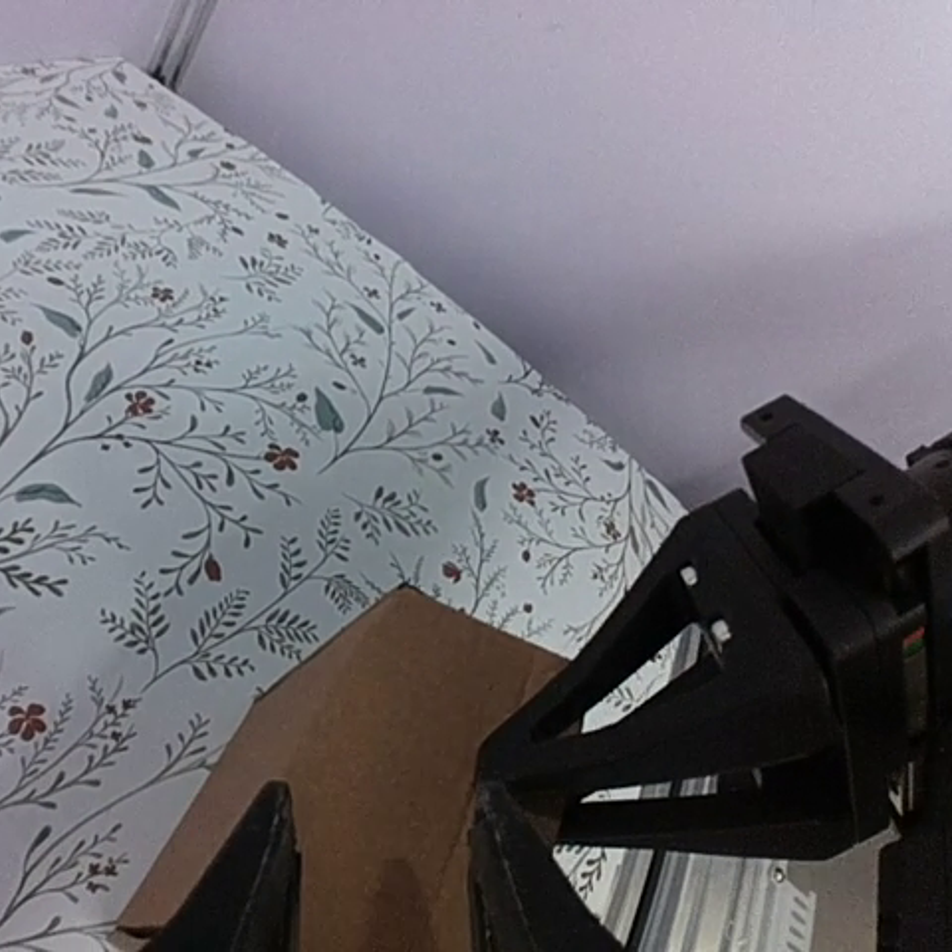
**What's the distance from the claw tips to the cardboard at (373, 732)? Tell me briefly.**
That's about 57 mm.

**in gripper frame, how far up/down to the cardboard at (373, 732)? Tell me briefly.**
It's 32 mm down.

